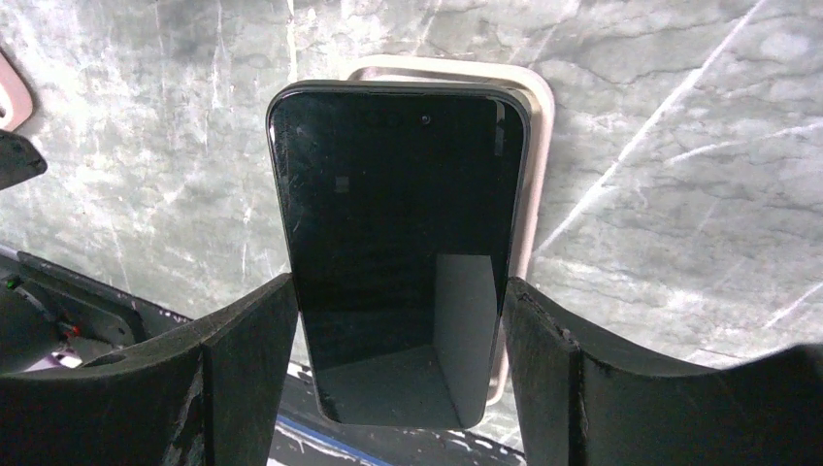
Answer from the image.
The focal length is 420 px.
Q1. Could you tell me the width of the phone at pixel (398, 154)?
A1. 3 inches

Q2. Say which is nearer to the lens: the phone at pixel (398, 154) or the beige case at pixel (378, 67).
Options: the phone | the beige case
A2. the phone

